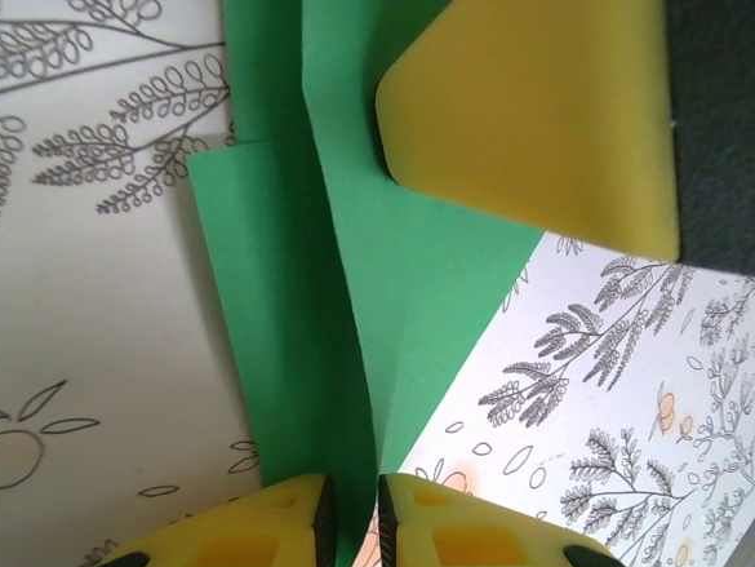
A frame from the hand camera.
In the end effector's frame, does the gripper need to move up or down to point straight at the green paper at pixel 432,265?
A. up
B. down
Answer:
A
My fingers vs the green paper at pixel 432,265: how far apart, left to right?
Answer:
right by 1.5 centimeters
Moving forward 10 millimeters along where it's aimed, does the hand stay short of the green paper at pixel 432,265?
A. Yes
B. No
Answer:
A
